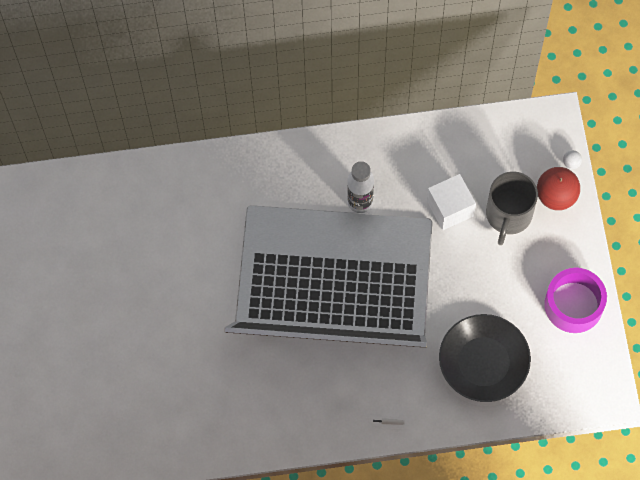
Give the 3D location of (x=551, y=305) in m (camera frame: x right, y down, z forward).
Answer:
(0.366, 0.104, 3.025)

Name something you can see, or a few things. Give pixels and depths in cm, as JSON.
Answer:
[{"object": "mug", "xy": [511, 203], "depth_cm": 313.3}]

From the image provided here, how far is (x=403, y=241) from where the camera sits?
10.181 feet

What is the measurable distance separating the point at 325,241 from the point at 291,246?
0.06 m

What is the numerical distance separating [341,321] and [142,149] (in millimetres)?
449

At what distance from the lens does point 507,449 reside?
373.6cm

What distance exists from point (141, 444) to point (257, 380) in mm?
209

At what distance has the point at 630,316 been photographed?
3.83m

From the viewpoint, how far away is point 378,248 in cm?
309.9

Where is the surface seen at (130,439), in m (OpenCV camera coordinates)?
(-0.298, 0.314, 3.006)

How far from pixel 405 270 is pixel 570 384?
1.051 ft

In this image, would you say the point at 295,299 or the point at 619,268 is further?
the point at 619,268

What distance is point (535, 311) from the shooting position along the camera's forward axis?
3.07m

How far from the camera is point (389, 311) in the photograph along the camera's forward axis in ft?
10.04

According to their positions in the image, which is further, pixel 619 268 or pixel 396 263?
pixel 619 268

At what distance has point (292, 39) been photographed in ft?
11.10

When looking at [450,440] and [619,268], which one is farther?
[619,268]

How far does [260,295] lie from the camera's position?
3.07m
